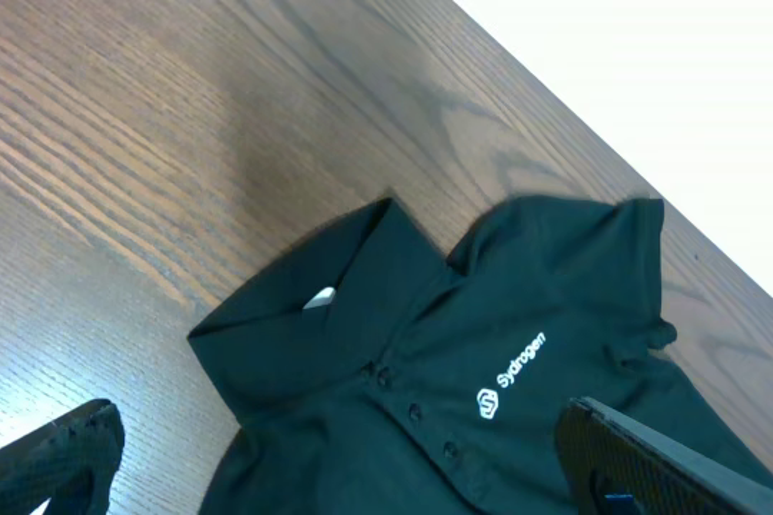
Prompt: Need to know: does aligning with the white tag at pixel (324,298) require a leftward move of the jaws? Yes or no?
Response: yes

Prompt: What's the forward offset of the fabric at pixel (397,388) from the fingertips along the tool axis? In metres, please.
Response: Estimated 0.208 metres.

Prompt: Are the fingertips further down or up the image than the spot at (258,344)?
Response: In the image, the fingertips appear further down.

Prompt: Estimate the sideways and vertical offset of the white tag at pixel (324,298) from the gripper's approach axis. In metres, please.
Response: It's 0.013 metres left and 0.109 metres down in the gripper's frame.

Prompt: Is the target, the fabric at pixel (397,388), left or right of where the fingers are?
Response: Right.

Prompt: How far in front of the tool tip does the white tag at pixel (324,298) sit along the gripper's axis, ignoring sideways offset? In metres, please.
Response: The white tag at pixel (324,298): 0.231 metres.

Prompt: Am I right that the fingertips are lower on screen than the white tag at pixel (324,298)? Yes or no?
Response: Yes.

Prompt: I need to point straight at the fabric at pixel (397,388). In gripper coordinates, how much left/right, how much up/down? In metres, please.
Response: In the gripper frame, pointing the fingers straight at the fabric at pixel (397,388) calls for a shift of 0.043 metres right and 0.176 metres down.

